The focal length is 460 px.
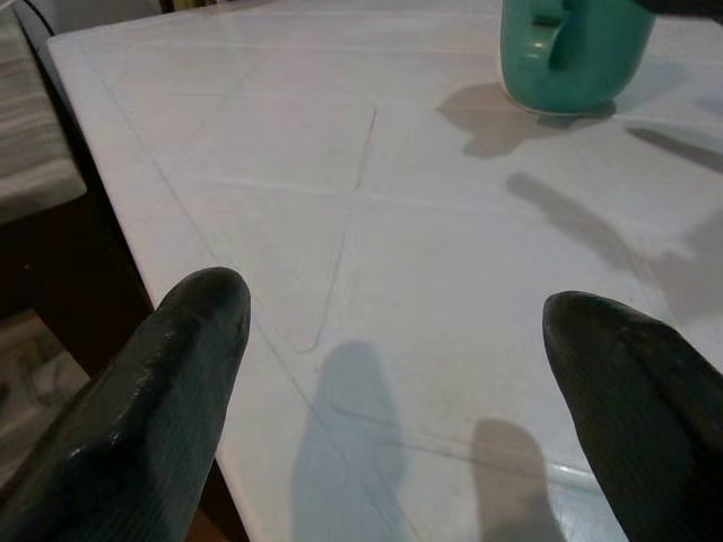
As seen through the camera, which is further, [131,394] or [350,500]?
[350,500]

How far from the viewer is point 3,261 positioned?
10.28 inches

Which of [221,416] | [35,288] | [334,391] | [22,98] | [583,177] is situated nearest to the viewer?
[221,416]

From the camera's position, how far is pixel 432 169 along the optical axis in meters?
0.231

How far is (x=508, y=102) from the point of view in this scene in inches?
11.20

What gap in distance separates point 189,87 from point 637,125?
29.9 centimetres

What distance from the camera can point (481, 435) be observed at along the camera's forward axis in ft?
0.410

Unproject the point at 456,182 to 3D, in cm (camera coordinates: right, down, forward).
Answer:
(4.4, -4.1, 22.0)

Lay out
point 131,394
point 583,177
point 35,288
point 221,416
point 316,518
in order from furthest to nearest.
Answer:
point 35,288 > point 583,177 > point 316,518 > point 221,416 > point 131,394

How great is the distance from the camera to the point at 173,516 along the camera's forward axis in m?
0.065

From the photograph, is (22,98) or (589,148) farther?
(22,98)

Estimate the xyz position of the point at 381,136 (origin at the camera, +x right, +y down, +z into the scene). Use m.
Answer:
(0.009, -0.075, 0.262)

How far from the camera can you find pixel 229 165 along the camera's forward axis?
24.7 centimetres

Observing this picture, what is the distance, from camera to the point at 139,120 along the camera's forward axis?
0.985 ft

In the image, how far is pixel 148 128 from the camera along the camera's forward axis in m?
0.290

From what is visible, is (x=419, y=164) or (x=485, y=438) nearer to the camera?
(x=485, y=438)

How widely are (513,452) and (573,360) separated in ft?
0.148

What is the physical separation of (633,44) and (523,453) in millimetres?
221

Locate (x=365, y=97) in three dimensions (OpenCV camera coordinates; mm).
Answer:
(0, -112, 303)

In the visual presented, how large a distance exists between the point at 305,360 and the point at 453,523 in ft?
0.210

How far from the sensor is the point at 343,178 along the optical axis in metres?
0.229

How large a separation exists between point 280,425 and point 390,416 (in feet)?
0.103

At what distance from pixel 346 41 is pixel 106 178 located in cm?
24.7
